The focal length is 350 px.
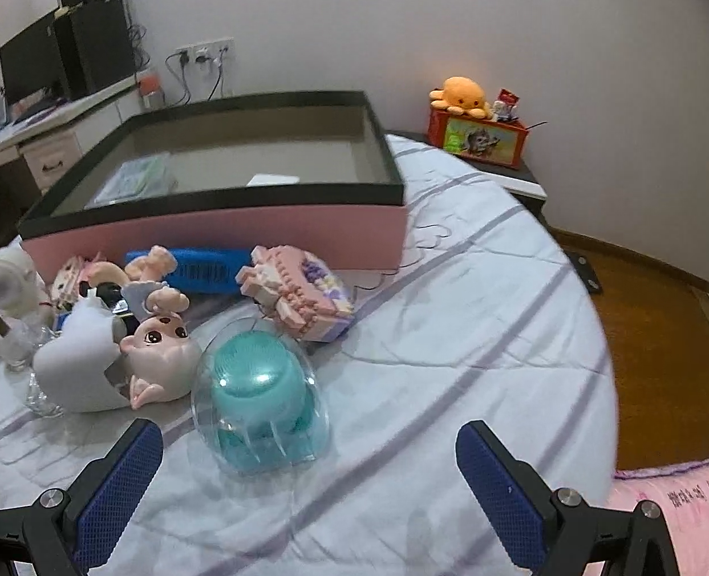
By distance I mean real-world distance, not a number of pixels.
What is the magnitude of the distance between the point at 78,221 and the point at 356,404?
0.677 feet

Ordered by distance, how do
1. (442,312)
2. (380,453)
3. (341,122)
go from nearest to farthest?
1. (380,453)
2. (442,312)
3. (341,122)

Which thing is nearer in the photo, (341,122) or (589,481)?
(589,481)

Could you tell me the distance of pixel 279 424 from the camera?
130mm

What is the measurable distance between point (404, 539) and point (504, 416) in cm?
7.6

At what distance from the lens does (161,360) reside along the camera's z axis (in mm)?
134

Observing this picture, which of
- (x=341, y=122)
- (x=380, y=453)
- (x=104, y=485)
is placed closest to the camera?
(x=104, y=485)

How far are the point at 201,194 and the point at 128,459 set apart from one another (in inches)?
5.80

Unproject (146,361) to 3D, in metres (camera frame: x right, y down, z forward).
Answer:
(-0.089, 0.030, 0.131)

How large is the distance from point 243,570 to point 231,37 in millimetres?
1455

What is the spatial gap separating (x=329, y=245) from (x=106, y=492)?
17.2cm

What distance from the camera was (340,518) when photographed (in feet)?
0.38

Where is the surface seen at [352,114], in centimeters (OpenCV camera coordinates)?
(0.3, -19.2, 35.8)

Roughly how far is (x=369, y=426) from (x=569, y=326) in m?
0.15

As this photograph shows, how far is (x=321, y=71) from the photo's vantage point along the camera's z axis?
1.12 metres

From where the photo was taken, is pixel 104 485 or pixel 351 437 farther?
pixel 351 437

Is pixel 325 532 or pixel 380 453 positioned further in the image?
pixel 380 453

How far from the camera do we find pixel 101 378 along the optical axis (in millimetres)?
121

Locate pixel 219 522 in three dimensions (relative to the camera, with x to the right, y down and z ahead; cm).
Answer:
(-5.2, 9.3, 11.0)

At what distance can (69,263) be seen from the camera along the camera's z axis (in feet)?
0.60

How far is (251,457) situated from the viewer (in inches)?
4.99

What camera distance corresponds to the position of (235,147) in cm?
35.2

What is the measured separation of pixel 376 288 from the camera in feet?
0.69
